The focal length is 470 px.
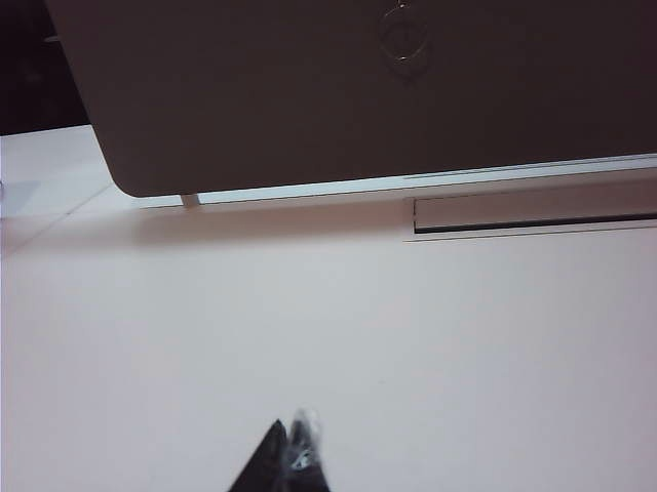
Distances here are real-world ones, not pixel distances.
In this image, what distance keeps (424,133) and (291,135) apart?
16.8 cm

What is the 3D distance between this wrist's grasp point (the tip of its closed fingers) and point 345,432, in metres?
0.207

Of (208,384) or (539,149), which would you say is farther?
(539,149)

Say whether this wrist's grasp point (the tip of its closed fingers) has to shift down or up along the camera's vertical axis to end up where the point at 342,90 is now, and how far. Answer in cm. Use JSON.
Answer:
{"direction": "up", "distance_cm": 22.2}

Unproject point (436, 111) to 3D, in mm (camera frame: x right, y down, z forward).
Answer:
(122, -159, 558)

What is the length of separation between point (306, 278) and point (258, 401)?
0.511ft

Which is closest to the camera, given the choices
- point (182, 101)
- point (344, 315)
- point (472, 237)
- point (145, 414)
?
point (145, 414)

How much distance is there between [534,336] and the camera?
0.340 m

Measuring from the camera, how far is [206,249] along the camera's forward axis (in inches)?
21.21

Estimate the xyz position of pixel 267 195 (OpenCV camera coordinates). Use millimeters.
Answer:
(-95, -70, 664)

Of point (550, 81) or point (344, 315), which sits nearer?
point (344, 315)

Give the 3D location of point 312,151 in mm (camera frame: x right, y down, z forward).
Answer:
(-28, -121, 603)

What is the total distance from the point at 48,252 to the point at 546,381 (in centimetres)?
58.0

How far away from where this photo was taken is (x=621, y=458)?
24.9cm

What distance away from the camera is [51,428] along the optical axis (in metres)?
0.318

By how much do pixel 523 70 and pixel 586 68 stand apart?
67 mm

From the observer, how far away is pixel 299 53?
1.790 feet

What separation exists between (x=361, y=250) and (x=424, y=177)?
0.189 meters

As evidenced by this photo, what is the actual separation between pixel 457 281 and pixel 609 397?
0.154 meters

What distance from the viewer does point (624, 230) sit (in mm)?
454

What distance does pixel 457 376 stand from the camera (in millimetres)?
315

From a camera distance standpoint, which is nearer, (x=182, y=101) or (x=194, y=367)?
(x=194, y=367)

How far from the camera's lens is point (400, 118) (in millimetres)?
568

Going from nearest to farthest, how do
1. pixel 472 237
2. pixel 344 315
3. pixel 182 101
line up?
pixel 344 315, pixel 472 237, pixel 182 101

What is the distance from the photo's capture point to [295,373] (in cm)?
33.7

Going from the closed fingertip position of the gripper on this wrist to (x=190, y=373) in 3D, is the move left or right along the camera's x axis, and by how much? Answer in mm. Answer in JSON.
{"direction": "left", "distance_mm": 99}

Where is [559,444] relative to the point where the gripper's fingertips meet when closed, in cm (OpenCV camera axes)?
(13.5, 7.4, 16.6)
